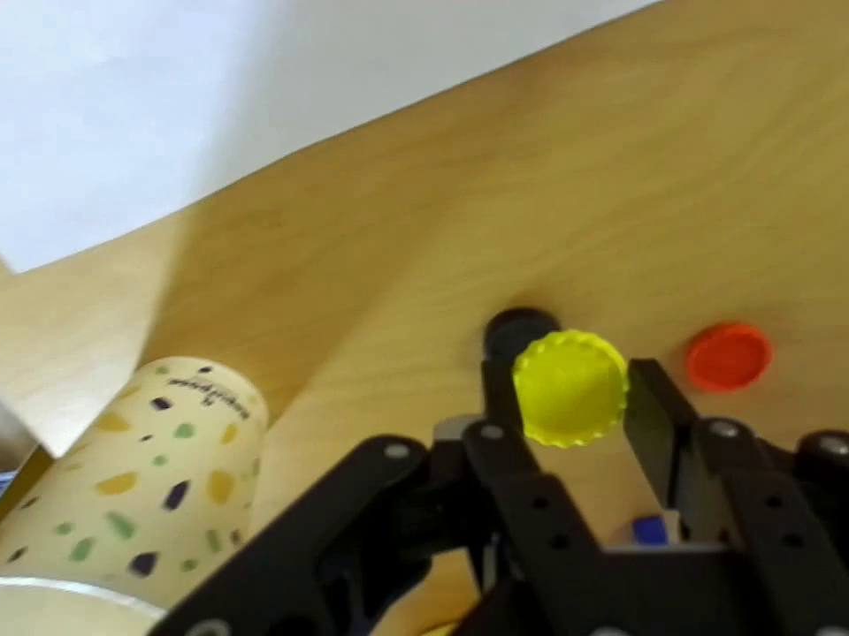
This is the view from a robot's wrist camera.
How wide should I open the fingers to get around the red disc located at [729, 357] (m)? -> 0.031 meters
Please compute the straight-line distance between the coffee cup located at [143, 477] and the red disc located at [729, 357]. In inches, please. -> 8.3 inches
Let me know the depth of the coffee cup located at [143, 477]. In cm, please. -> 21.2 centimeters
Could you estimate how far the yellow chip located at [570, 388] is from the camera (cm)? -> 16.6 centimeters
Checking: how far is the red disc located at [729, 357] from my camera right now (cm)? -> 24.7 centimeters
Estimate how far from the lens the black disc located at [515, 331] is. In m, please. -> 0.239 meters
